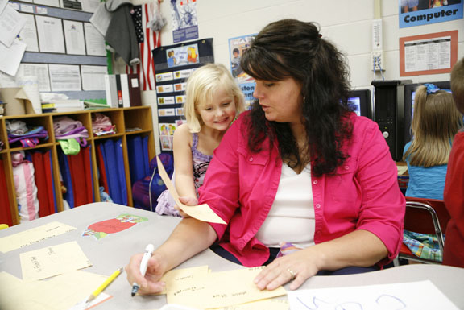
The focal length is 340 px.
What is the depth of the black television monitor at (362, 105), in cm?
231.2
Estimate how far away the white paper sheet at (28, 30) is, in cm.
322.1
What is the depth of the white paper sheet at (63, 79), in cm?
352.0
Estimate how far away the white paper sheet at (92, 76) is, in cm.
378.7
